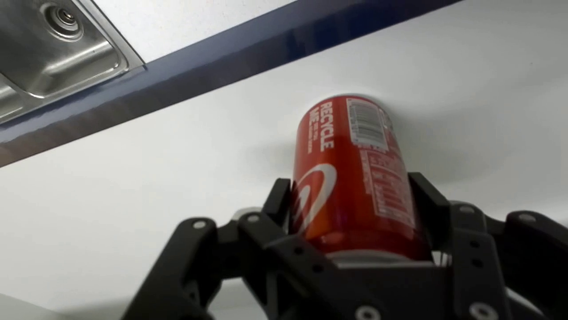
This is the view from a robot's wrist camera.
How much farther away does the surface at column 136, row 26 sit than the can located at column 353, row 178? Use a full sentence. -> Behind the can located at column 353, row 178, at a greater camera distance, sits the surface at column 136, row 26, by 68.7 cm.
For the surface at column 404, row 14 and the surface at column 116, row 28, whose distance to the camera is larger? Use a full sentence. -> Between the surface at column 404, row 14 and the surface at column 116, row 28, the object deeper in the scene is the surface at column 116, row 28.
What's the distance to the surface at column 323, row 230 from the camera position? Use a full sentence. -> From where the picture was taken, the surface at column 323, row 230 is about 12.1 cm away.
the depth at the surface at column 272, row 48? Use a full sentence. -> The surface at column 272, row 48 is at a depth of 17.2 cm.
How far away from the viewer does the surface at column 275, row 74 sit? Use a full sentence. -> The estimated depth of the surface at column 275, row 74 from the camera is 16.9 cm.
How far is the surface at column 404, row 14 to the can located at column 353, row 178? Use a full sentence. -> Measured in 3D, the distance from the surface at column 404, row 14 to the can located at column 353, row 178 is 8.1 cm.
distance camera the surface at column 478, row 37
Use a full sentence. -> The range from the camera to the surface at column 478, row 37 is 15.4 cm.
